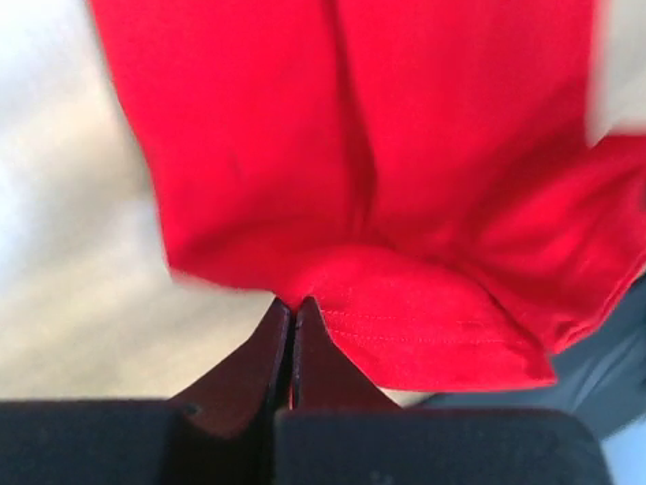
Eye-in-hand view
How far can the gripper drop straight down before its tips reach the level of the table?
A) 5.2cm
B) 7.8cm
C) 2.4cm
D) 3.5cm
B) 7.8cm
